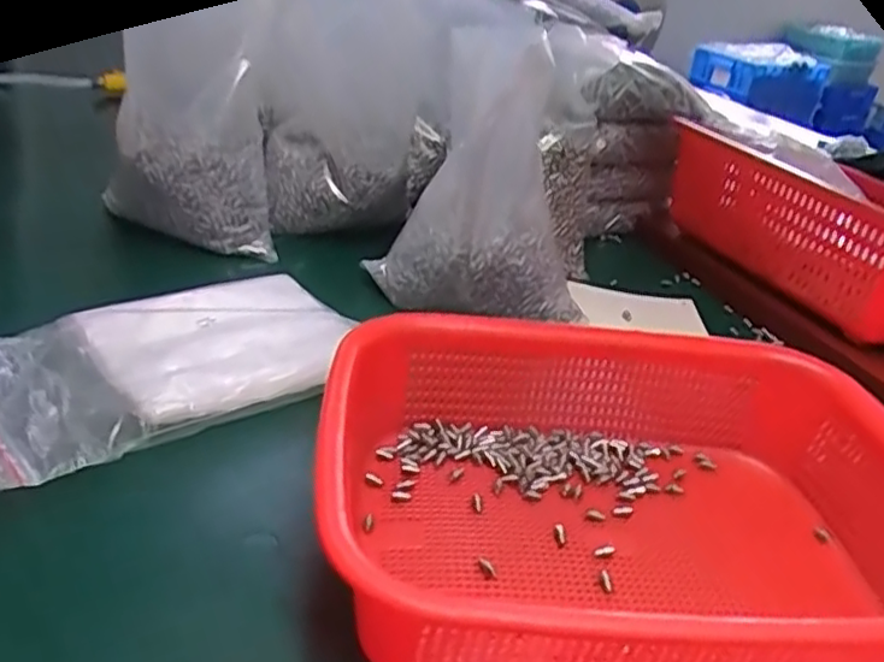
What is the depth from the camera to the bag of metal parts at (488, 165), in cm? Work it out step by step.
Opposite edges: (471, 26), (471, 313)
Physical size across the view ≈ 20.3 cm
Size in the image = 313 − 26 = 287 px
Focal length ≈ 750 px
Distance from the camera = focal length × physical size / size in the image = 750 × 20.3 / 287 = 53.0 cm
